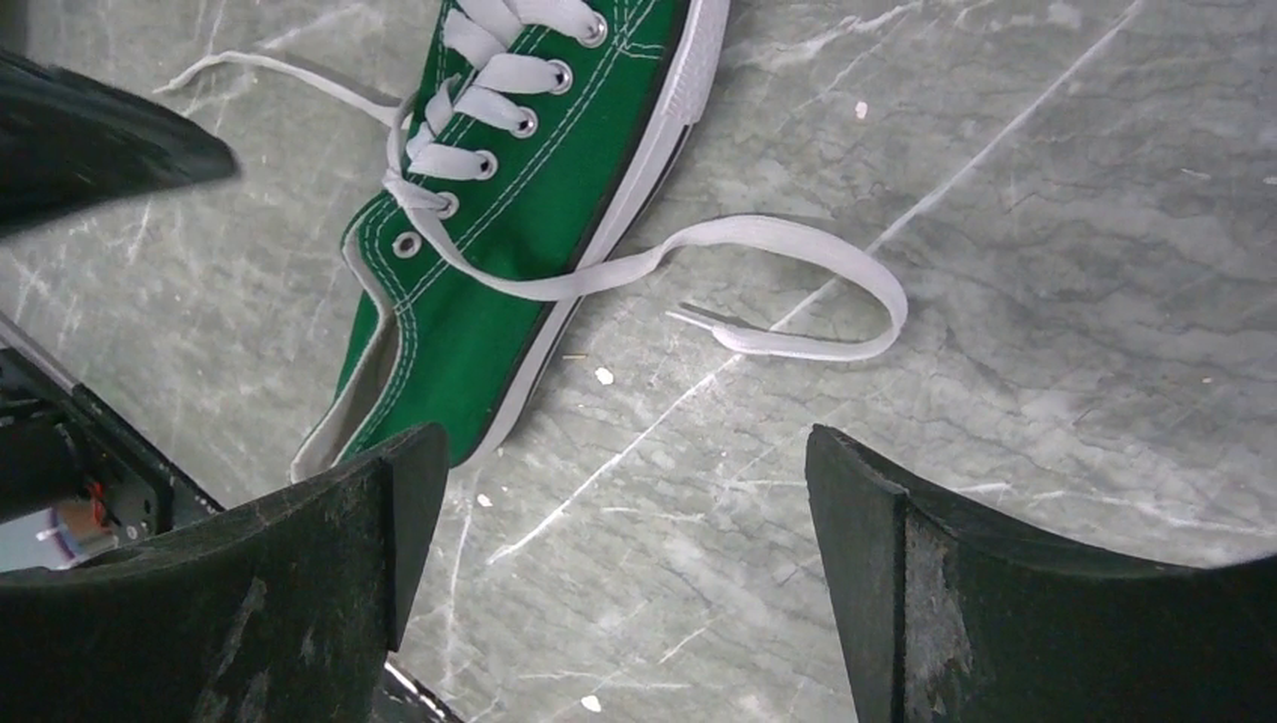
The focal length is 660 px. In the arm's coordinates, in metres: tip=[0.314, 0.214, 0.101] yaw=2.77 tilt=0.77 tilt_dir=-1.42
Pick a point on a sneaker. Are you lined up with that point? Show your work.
Sneaker: pixel (496, 271)
Going straight down, the gripper lands at: (750, 360)
Offset right in the image ≈ -0.075 m
Offset up in the image ≈ 0.032 m
Image right, in the arm's axes = (cos(yaw), sin(yaw)) = (cos(2.77), sin(2.77)) = (-0.932, 0.363)
Image up, in the arm's axes = (-sin(yaw), cos(yaw)) = (-0.363, -0.932)
Move = offset right · image right + offset up · image up = -0.075 · (-0.932, 0.363) + 0.032 · (-0.363, -0.932) = (0.058, -0.057) m
Target = tip + move = (0.314, 0.214) + (0.058, -0.057) = (0.372, 0.157) m
Length of the move = √(0.058² + (-0.057)²) = 0.081 m
Lined up (within 0.02 m)? 0.081 ≥ 0.02, so no
